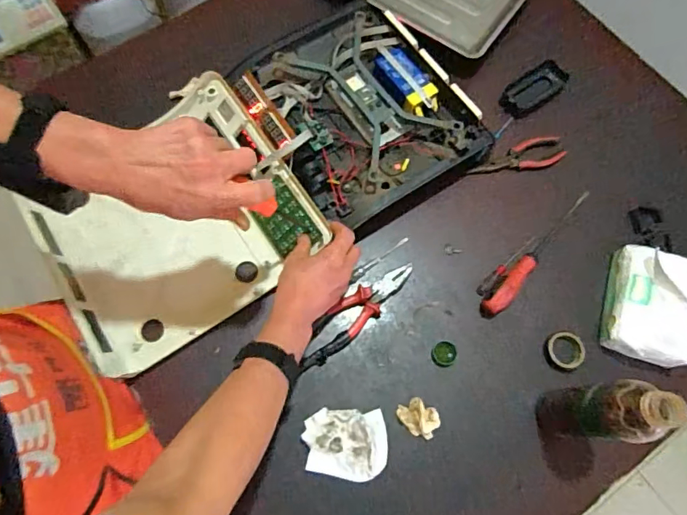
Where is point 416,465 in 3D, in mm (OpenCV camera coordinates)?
(90, 261, 611)

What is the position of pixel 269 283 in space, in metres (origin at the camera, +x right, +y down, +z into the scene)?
(-0.104, 0.037, 0.661)

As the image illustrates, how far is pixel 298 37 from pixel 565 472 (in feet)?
2.358

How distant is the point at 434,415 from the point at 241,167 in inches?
15.55

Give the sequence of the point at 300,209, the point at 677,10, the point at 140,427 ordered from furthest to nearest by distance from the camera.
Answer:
the point at 677,10
the point at 300,209
the point at 140,427

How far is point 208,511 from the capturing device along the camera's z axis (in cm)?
36.2

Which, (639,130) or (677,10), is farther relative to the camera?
(677,10)

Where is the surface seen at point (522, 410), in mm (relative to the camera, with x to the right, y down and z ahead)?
(230, 197, 633)

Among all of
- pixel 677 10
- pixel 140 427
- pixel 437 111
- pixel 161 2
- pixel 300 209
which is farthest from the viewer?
pixel 161 2

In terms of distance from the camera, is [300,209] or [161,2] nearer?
[300,209]

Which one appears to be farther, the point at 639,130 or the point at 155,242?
the point at 639,130

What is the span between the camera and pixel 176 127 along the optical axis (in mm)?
408

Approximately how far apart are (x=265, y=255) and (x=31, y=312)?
29.3cm

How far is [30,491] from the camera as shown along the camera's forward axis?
0.394m

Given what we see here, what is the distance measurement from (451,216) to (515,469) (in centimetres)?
34.6

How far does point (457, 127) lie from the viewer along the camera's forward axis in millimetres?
707

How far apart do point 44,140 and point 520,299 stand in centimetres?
59.6

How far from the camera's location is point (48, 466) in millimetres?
414

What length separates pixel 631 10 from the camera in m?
1.192

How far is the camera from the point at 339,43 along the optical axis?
751mm

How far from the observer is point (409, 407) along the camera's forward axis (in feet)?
2.038

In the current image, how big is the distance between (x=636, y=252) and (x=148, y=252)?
67.8cm

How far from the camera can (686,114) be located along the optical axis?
82.0 centimetres
